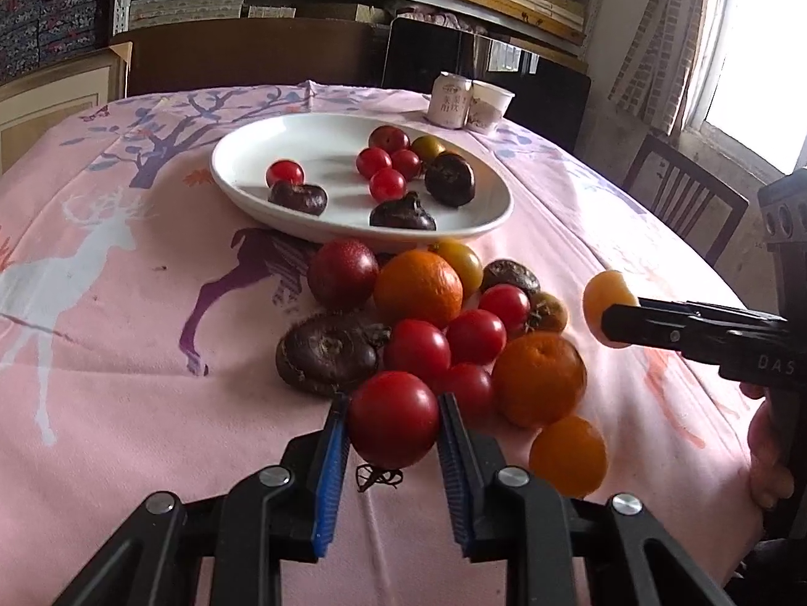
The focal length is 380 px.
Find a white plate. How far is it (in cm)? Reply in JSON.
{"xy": [250, 165], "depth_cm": 30.1}
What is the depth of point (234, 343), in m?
0.179
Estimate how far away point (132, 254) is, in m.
0.209
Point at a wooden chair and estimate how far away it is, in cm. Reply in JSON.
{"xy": [685, 202], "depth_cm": 75.9}
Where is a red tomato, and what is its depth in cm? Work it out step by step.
Pixel: (392, 416)
Edge pixels: (347, 420), (440, 420)
Size in the image = 440 - 347 = 93 px
Actual size ≈ 2.7 cm
Distance from the camera = focal length · actual size / size in the image = 380 · 2.7 / 93 = 11.0 cm
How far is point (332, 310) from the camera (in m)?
0.207
